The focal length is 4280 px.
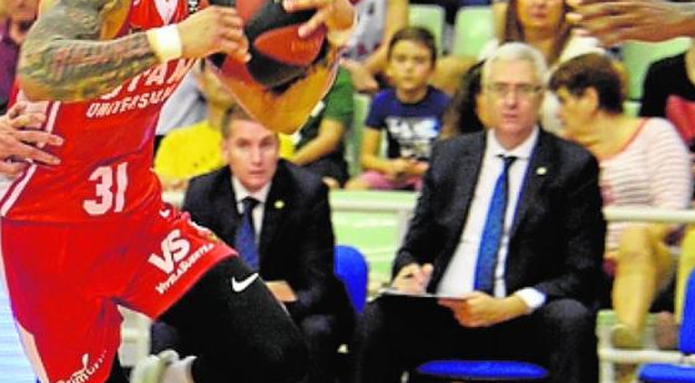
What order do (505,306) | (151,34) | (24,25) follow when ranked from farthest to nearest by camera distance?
(24,25)
(505,306)
(151,34)

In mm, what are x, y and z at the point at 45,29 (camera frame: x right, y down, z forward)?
(-781, -420, 11050)

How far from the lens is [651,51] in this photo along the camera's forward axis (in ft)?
68.7

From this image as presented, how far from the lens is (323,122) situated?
20.5 metres

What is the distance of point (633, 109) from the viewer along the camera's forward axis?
67.9 feet

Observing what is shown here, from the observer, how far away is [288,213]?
18218mm

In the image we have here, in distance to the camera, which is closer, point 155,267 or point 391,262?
point 155,267

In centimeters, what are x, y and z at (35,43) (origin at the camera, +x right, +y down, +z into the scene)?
(-80, -38, 1096)

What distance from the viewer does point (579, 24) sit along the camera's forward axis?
9.32 m

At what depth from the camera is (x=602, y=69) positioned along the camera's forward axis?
19212 mm

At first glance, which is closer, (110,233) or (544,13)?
(110,233)

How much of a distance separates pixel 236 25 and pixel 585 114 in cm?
884

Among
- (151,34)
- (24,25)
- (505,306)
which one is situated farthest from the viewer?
(24,25)

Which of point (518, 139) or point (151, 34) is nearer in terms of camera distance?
point (151, 34)

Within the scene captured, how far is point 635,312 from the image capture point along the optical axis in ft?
61.9

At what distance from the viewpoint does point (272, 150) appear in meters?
18.4

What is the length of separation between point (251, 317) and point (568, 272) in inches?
253

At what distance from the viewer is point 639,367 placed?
18703 mm

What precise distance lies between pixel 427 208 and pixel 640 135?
1.35 meters

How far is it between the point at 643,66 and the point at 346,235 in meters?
1.83

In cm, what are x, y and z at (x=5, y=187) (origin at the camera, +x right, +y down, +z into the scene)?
(-96, -1, 1203)

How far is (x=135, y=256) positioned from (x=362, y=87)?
366 inches

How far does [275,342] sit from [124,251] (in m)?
0.54
